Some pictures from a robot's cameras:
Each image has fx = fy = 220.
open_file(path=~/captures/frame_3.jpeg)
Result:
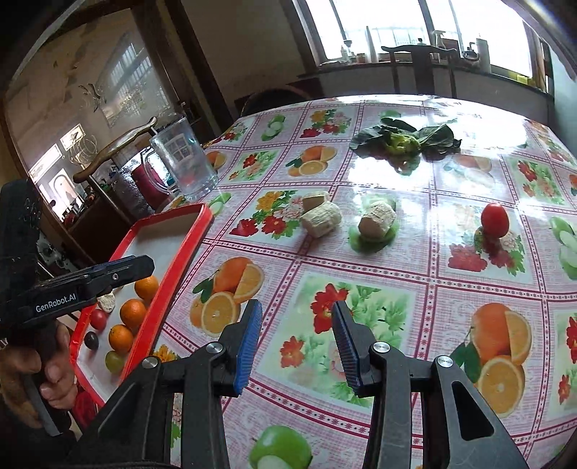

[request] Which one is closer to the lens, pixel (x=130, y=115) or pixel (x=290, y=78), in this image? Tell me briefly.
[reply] Pixel (x=130, y=115) is closer to the camera.
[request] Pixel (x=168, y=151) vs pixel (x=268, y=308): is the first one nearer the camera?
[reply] No
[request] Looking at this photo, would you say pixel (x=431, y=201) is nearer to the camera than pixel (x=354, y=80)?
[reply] Yes
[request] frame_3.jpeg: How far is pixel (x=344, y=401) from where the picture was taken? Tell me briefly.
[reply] 0.118 metres.
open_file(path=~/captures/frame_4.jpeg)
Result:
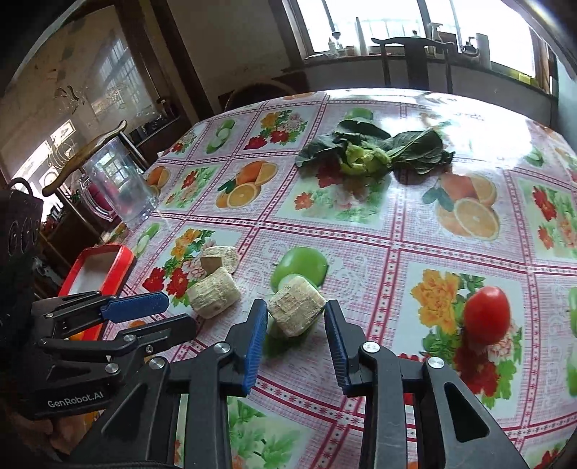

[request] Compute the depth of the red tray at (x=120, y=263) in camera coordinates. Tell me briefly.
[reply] Estimated at 0.208 metres.
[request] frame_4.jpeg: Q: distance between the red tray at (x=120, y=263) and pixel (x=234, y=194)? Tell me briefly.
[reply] Somewhere around 0.169 metres.
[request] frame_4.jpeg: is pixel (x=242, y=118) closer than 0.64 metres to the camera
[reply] Yes
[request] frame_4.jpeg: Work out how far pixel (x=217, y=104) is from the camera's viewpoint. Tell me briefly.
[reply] 1.442 metres, roughly.
